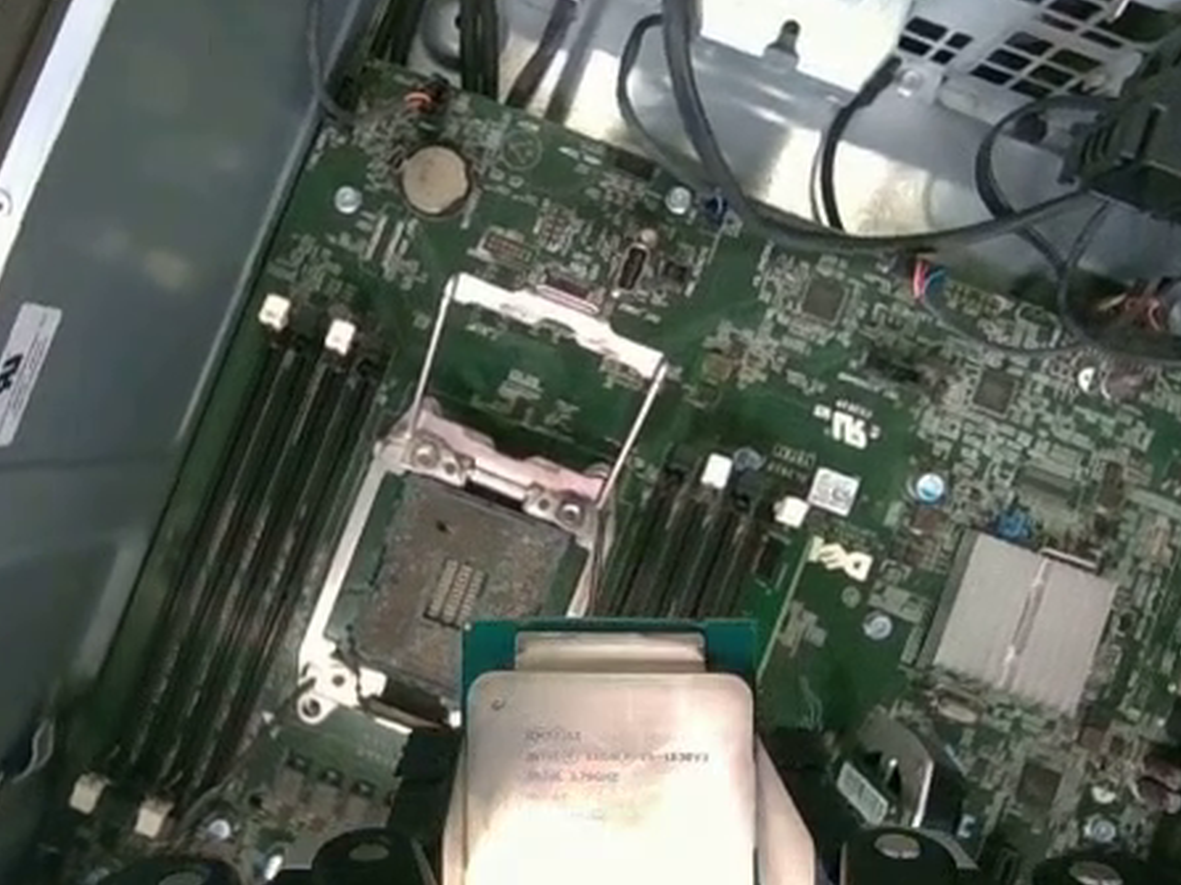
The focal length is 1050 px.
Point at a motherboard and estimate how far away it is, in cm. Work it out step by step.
Location: (521, 384)
Edge pixels: (192, 450), (1179, 796)
Size in the image = √((1179 − 192)² + (796 − 450)²) = 1046 px
Real size ≈ 30.9 cm
Depth = focal length × real size / size in the image = 1050 × 30.9 / 1046 = 31.0 cm
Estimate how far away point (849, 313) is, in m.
0.318
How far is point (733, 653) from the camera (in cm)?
16.7
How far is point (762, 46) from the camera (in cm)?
24.0
